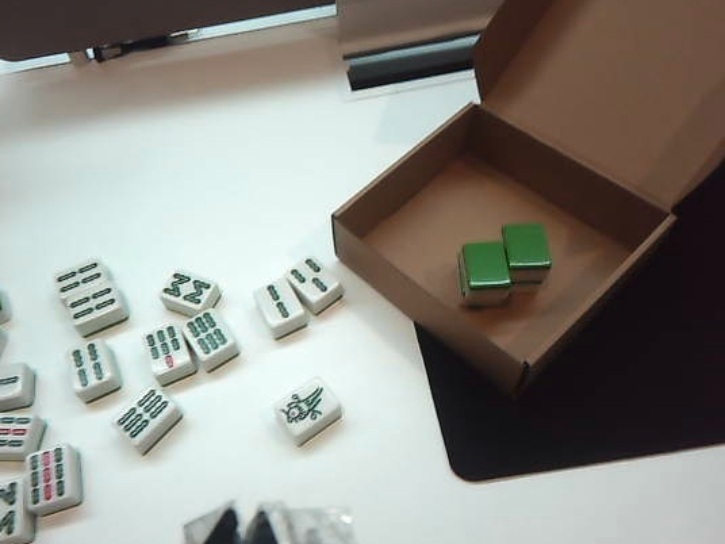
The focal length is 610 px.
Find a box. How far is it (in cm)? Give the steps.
Pixel: (594, 129)
Endpoints: (475, 69), (671, 224)
Size in pixels = sqrt((671 - 475)^2 + (224 - 69)^2) = 250 px
True size ≈ 20.9 cm
Distance from the camera = focal length * true size / size in pixels = 610 * 20.9 / 250 = 51.0 cm
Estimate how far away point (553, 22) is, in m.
0.548
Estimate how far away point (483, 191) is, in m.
0.593
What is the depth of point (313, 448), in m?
0.475
